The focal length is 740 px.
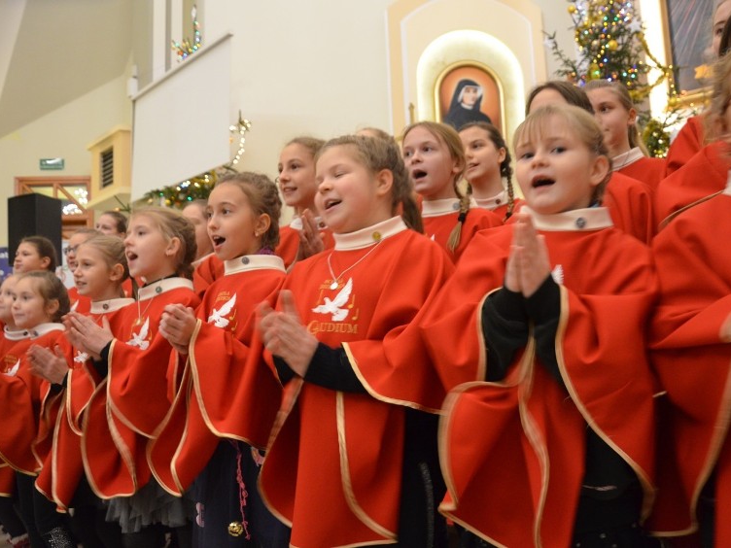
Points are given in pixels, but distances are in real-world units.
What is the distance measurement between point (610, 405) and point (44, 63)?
13513mm

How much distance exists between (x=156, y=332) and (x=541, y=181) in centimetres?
181

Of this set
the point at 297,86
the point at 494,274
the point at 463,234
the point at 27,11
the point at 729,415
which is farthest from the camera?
the point at 27,11

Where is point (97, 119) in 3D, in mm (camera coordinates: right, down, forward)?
(-5014, -2904, 14047)

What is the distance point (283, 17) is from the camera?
9.19m

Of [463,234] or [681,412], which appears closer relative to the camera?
[681,412]

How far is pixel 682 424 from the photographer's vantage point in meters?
1.69

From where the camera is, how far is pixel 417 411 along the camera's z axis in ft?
7.10

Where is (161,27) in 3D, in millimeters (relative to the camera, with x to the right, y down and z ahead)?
(-3178, -3848, 11693)

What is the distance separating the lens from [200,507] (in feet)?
8.92

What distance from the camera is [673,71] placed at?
23.6ft

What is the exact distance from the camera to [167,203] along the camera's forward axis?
8276mm

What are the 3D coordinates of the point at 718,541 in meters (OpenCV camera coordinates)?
(0.73, 0.55, 1.53)

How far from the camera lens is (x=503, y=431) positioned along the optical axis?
5.82ft

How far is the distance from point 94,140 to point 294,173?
35.8 ft

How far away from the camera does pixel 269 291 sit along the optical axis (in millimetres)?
2775

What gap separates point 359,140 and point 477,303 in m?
0.91

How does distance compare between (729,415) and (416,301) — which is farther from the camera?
(416,301)

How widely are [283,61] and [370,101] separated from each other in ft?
3.84

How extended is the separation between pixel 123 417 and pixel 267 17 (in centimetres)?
734

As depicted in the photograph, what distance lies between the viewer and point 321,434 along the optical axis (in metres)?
2.08

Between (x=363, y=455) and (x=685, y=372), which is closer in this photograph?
(x=685, y=372)

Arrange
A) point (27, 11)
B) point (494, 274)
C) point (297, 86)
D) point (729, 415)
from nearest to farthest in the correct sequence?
1. point (729, 415)
2. point (494, 274)
3. point (297, 86)
4. point (27, 11)
